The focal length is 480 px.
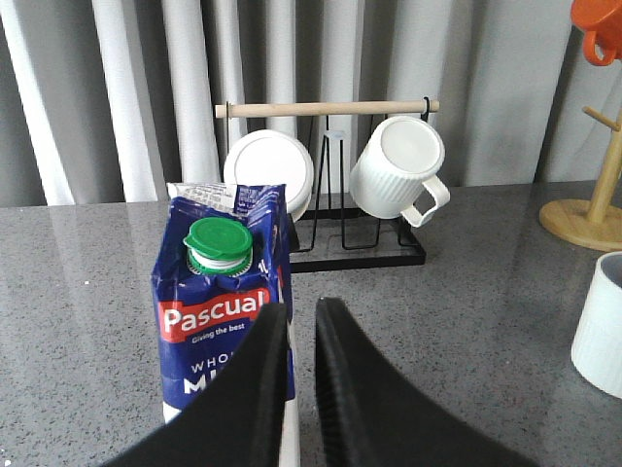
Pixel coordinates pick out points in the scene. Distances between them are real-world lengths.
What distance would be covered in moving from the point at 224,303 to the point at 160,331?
0.03 meters

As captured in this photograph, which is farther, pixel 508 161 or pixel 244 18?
pixel 508 161

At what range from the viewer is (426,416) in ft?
0.22

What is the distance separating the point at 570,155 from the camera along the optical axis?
779 millimetres

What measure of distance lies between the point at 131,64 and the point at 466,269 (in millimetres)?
490

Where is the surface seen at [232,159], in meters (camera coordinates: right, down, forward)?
(-0.075, -0.051, 0.458)

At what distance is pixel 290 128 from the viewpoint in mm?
670

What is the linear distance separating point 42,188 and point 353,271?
482mm

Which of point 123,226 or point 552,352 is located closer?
point 552,352

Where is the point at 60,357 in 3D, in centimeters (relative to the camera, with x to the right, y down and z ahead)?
(-22.1, 12.8, 42.4)

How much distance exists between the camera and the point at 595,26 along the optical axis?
0.50 meters

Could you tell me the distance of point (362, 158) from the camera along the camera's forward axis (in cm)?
51.5

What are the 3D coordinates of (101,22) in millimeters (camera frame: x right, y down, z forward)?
(-260, -234, 596)

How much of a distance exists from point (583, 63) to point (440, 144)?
0.38 m

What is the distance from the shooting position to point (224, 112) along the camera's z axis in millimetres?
510

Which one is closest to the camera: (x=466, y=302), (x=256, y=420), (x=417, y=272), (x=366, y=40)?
(x=256, y=420)

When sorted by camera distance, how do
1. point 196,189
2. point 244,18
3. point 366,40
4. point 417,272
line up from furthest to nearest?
1. point 366,40
2. point 244,18
3. point 417,272
4. point 196,189

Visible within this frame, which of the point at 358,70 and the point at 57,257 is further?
the point at 358,70

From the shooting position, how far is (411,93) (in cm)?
67.9

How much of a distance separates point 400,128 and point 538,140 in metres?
0.37

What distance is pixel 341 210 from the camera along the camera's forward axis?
61.3 centimetres

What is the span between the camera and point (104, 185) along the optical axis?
0.72 metres

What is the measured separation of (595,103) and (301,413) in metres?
0.65
